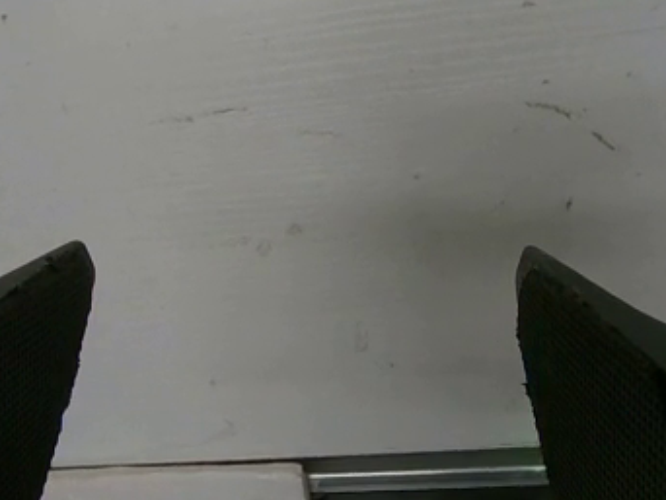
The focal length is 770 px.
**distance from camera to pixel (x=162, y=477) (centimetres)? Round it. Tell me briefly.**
Pixel (x=162, y=477) appears at a camera distance of 35 cm.

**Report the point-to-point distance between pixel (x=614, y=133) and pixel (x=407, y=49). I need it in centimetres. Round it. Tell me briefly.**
The distance separating pixel (x=614, y=133) and pixel (x=407, y=49) is roughly 8 cm.

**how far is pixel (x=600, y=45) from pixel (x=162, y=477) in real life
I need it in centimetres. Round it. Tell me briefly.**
Pixel (x=162, y=477) and pixel (x=600, y=45) are 26 cm apart.

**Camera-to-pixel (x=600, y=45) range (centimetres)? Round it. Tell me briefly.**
Pixel (x=600, y=45) has a depth from the camera of 25 cm.

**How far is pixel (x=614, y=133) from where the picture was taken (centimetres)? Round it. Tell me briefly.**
The estimated depth of pixel (x=614, y=133) from the camera is 26 cm.

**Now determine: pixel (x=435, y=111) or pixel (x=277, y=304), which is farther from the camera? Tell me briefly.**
Of the two, pixel (x=435, y=111) and pixel (x=277, y=304), the farther is pixel (x=277, y=304).

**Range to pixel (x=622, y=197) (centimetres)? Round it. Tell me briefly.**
Measured from the camera, pixel (x=622, y=197) is 27 cm away.

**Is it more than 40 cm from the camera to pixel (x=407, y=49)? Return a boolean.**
false

